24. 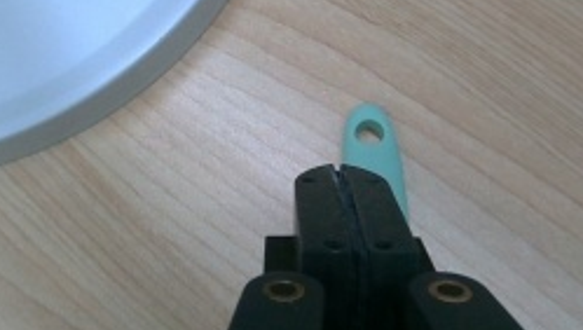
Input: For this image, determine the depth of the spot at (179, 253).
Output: 5.3 inches.
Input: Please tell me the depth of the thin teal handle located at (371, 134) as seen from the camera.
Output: 5.6 inches.
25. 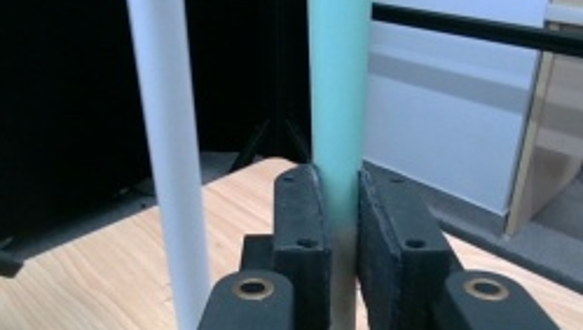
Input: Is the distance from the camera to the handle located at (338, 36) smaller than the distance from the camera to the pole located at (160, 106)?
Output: Yes.
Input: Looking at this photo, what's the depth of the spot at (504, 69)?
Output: 56.3 inches.
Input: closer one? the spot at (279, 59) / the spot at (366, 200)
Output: The spot at (366, 200).
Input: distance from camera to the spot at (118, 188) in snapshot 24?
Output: 5.6 inches.
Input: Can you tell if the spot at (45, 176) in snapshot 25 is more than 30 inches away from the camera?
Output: Yes.
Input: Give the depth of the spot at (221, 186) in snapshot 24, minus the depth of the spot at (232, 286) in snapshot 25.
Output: 2.7 inches.
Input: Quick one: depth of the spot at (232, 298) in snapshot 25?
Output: 2.6 inches.
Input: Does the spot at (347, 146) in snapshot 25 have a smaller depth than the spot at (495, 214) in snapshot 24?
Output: Yes.
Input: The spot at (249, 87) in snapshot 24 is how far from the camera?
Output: 5.8 inches.
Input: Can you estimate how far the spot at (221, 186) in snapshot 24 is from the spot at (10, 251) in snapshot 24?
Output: 2.4 inches.
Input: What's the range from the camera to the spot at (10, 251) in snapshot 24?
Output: 5.4 inches.
